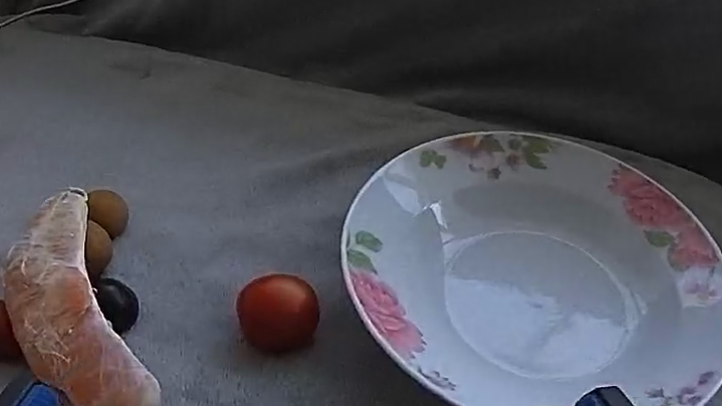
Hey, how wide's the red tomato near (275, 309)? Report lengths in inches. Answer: 1.2
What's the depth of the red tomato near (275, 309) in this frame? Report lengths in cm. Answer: 23.4
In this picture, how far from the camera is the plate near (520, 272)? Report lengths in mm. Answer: 272
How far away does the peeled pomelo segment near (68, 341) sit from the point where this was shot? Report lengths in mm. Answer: 215
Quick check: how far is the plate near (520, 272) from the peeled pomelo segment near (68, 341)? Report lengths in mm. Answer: 196
